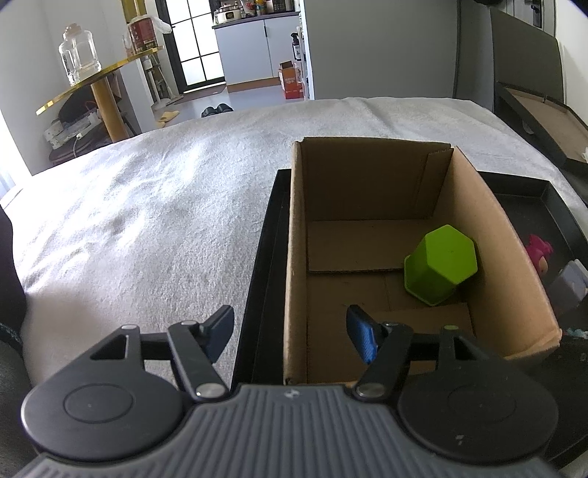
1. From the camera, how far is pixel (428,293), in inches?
7.4 in
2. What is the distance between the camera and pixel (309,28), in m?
1.112 m
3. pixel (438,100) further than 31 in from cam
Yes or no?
No
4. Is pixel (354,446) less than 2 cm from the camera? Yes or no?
No
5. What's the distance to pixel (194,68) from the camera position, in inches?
98.9 in
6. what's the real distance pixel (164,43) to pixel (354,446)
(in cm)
342.8 cm
